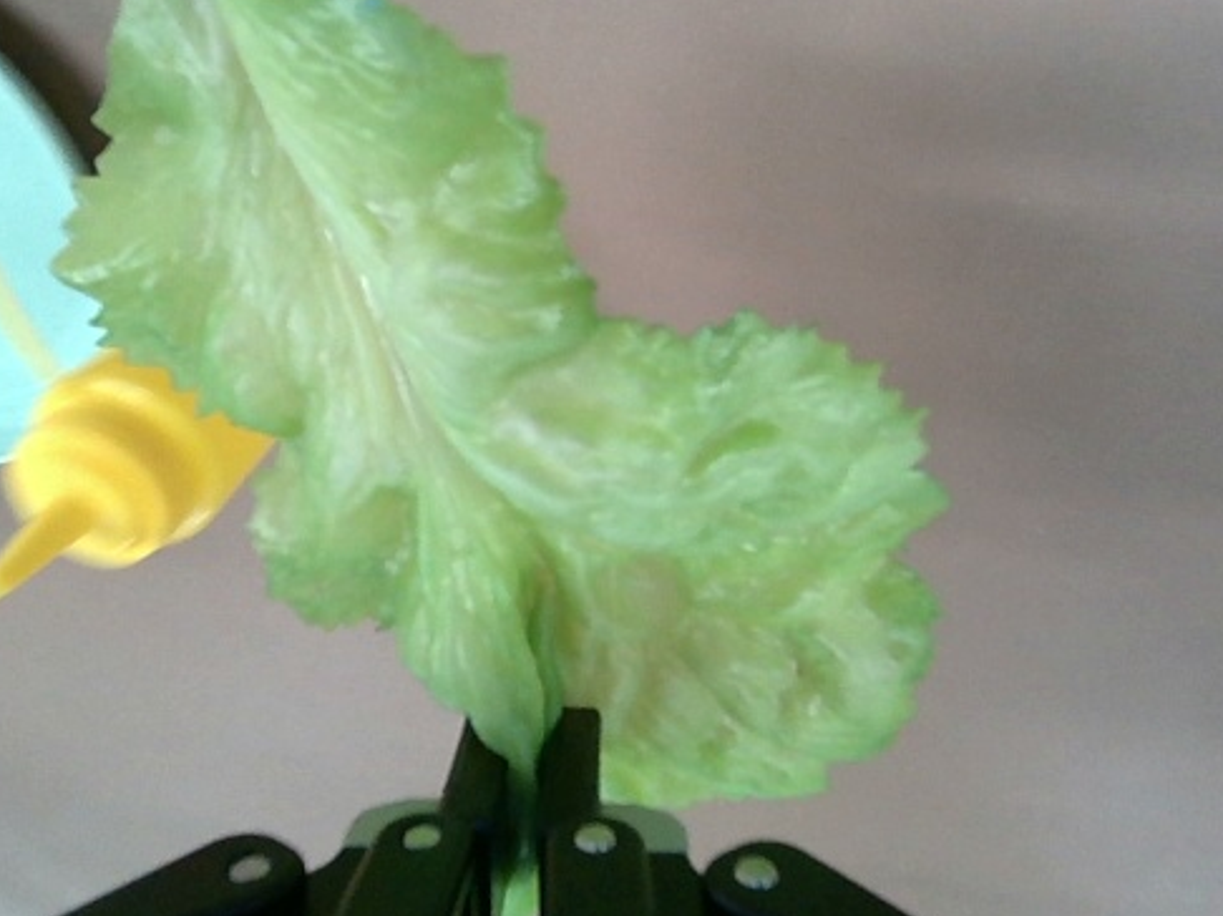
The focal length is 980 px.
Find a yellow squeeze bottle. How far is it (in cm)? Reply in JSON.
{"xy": [119, 471], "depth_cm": 21.2}
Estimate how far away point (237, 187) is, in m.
0.130
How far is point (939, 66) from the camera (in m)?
0.275
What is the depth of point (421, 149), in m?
0.124
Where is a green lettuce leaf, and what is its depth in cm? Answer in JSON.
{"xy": [627, 519], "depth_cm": 14.3}
